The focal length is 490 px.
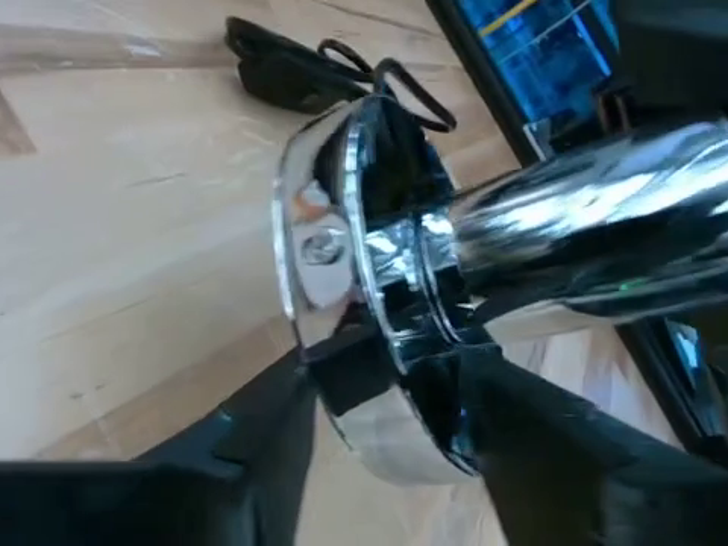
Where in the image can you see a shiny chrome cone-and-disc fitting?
[571, 213]

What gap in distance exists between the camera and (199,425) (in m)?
0.066

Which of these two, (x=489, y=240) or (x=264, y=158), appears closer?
(x=489, y=240)

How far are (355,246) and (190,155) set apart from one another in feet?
0.410

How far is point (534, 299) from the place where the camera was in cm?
8.5

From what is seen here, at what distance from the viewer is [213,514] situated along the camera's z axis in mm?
46

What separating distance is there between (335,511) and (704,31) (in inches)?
6.30

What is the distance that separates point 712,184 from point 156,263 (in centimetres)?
14.0

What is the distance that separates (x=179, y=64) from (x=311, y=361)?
0.550 feet

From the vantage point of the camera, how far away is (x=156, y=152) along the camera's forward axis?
17.1 centimetres

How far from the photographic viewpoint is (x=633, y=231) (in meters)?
0.081

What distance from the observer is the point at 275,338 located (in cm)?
17.7

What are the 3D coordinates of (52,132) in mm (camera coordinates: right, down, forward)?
(-94, -42, 142)

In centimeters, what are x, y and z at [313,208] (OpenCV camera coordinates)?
(-0.9, -1.1, 8.7)

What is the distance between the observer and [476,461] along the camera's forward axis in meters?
0.094

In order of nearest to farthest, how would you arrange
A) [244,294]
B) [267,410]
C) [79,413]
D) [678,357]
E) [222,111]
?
[267,410] < [79,413] < [244,294] < [222,111] < [678,357]

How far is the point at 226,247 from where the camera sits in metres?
0.178

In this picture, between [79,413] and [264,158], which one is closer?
[79,413]
